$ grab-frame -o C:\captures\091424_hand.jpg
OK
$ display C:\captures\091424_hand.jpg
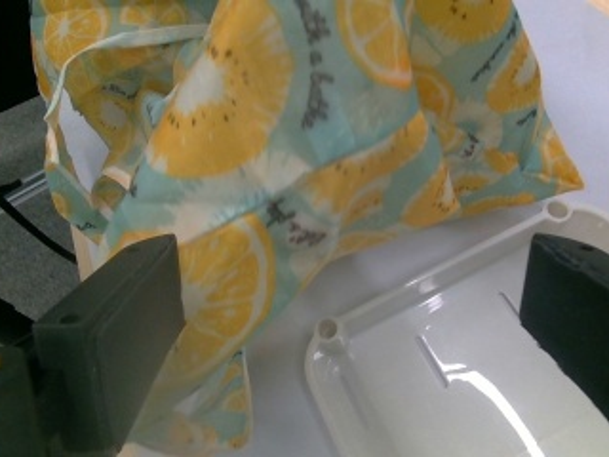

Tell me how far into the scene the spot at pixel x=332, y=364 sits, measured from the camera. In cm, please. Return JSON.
{"value_cm": 27.4}

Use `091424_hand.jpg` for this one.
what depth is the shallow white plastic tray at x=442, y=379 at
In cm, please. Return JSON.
{"value_cm": 25.6}

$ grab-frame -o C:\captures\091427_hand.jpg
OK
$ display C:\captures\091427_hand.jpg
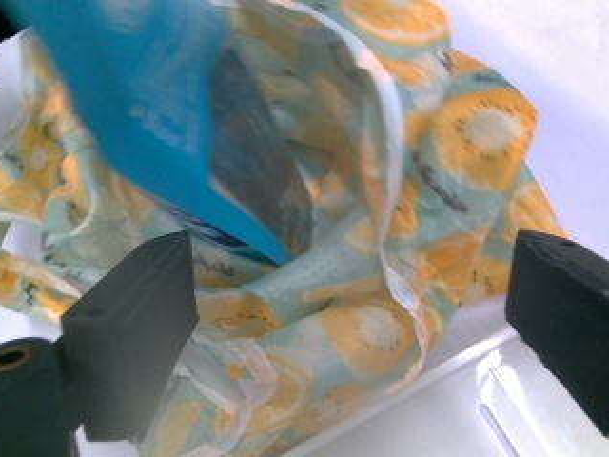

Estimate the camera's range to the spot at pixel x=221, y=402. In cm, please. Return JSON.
{"value_cm": 22.3}

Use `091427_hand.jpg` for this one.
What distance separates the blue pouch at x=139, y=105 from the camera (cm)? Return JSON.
{"value_cm": 9.3}

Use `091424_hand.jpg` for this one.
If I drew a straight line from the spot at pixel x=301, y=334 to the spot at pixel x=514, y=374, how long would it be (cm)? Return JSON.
{"value_cm": 13.7}

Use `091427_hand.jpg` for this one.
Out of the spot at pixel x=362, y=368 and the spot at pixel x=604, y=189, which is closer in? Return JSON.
{"value": "spot at pixel x=362, y=368"}

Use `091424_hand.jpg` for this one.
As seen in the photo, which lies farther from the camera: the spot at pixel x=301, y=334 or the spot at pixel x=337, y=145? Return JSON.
{"value": "spot at pixel x=301, y=334"}

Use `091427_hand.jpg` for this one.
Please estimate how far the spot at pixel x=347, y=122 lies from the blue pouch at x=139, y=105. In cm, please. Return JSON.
{"value_cm": 9.9}

